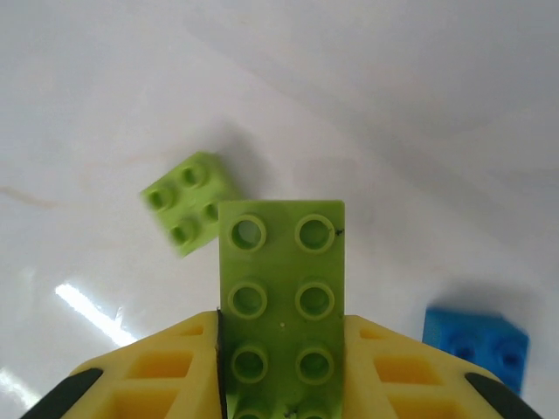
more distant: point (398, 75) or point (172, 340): point (398, 75)
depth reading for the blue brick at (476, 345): 12.2cm
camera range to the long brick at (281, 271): 8.1cm
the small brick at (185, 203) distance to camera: 13.3cm
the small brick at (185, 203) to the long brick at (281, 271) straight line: 6.6cm
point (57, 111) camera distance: 15.6cm
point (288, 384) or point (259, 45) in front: point (288, 384)
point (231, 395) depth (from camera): 8.1cm
